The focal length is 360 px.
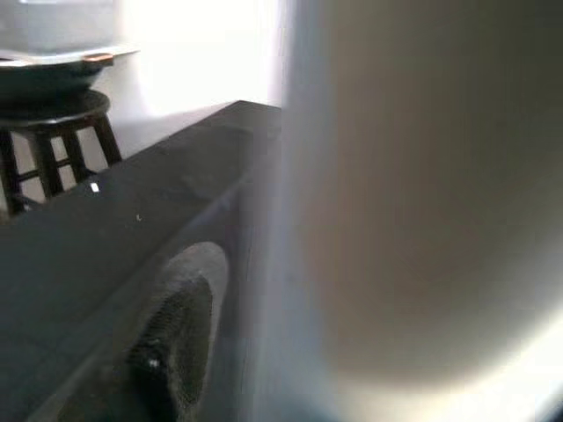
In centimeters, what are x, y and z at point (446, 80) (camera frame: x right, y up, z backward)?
(3.2, 2.5, -6.9)

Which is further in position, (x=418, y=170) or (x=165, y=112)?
(x=165, y=112)

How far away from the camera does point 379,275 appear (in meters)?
0.079

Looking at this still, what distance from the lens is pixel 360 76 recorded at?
0.073 metres

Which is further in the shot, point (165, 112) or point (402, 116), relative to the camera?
point (165, 112)

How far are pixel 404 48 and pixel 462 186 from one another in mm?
30

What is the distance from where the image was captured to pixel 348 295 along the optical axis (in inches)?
3.17

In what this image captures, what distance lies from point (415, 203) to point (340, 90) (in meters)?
0.028

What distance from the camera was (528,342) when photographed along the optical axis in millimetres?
76

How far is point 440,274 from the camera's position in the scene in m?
0.077

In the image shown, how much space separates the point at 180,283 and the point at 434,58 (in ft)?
0.231

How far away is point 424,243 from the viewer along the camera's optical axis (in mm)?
76

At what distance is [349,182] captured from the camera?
7.5 centimetres

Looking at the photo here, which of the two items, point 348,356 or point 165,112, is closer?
point 348,356

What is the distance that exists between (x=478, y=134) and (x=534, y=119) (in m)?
0.027

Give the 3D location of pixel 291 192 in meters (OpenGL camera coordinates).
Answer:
(0.002, 0.003, -0.077)

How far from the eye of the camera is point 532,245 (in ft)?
0.244

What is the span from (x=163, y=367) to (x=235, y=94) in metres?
0.817

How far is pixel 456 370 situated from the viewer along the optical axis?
8.3 cm

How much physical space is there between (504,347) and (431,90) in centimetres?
5.9

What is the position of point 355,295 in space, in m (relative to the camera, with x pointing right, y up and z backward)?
(0.017, -0.020, -0.080)
